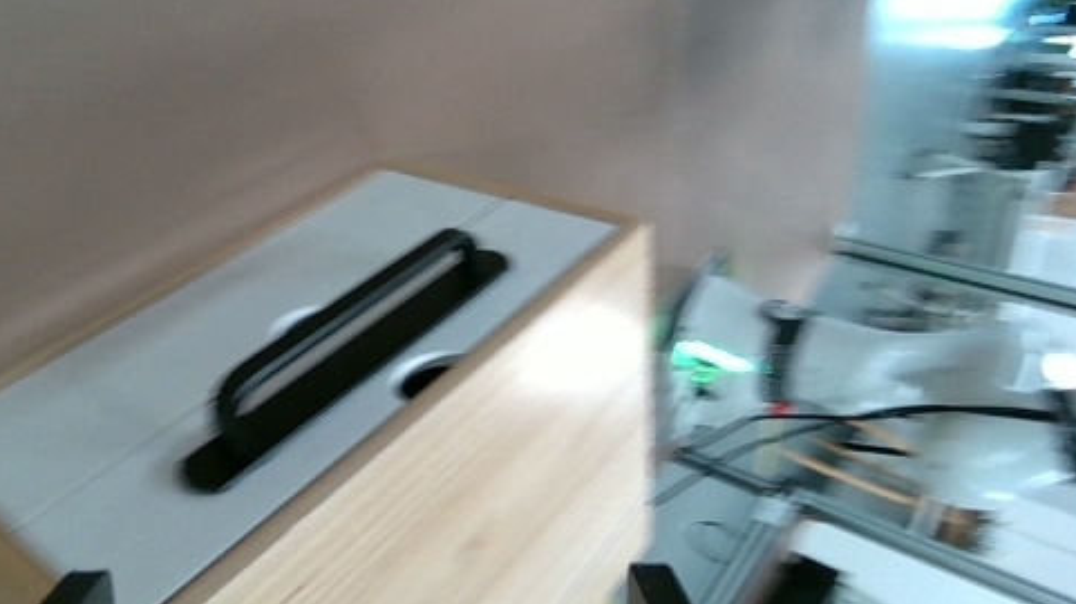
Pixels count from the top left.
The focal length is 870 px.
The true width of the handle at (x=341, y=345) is 4 cm.
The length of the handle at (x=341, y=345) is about 18 cm.
